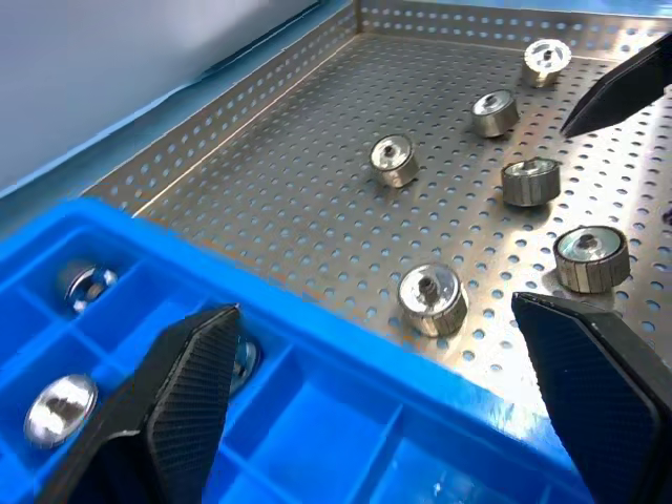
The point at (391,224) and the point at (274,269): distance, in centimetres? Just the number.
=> 9.0
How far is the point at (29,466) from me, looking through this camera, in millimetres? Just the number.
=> 174
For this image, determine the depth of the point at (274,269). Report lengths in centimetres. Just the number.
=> 28.3
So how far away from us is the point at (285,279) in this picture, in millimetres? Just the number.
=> 275
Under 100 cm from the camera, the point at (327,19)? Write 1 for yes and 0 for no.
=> 1
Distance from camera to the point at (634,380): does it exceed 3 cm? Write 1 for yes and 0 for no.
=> 1
